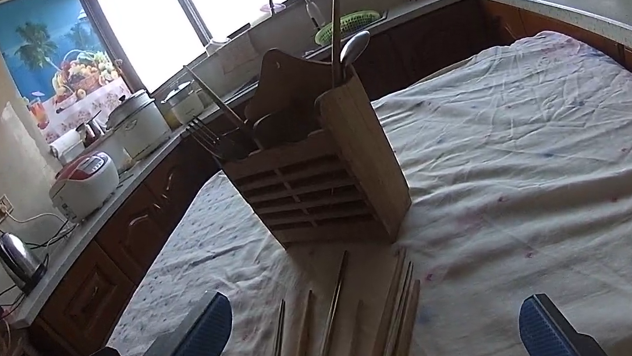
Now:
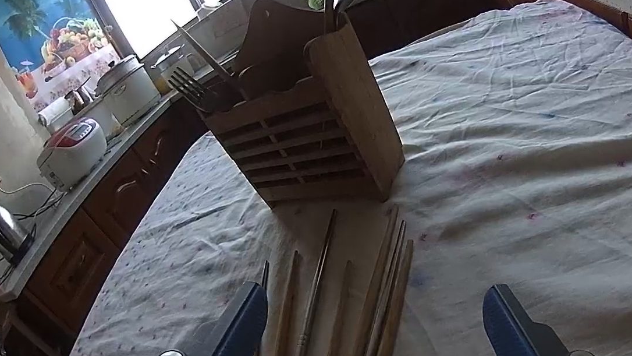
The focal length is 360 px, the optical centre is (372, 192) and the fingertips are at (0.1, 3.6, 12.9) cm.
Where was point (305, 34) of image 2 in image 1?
[314, 85]
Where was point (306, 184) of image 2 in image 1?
[318, 227]
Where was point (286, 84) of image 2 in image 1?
[298, 136]
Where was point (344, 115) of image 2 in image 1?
[353, 165]
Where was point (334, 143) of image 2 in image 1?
[344, 190]
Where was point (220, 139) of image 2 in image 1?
[236, 184]
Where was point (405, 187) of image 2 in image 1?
[412, 230]
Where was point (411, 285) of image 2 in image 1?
[418, 322]
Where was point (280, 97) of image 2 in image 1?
[293, 147]
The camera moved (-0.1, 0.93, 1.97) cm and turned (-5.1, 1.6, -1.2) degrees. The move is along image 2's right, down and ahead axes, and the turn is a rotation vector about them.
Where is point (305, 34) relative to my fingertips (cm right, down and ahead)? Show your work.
Match in image 1: (314, 85)
Lens distortion: too large to triangulate
Estimated depth ≈ 27.7 cm
Right of the camera ≈ -5.6 cm
Down from the camera ≈ -13.3 cm
From the fingertips = (right, down, depth) - fingertips = (-5.6, -13.3, 27.7) - (0.1, 3.6, 12.9) = (-5.7, -16.9, 14.8) cm
Between the fingers? no
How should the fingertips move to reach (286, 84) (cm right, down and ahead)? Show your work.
Match in image 1: (298, 136)
Lens distortion: too large to triangulate
Estimated depth ≈ 28.5 cm
Right of the camera ≈ -7.2 cm
Down from the camera ≈ -9.0 cm
From the fingertips = (right, down, depth) - fingertips = (-7.2, -9.0, 28.5) - (0.1, 3.6, 12.9) = (-7.3, -12.6, 15.6) cm
Between the fingers? no
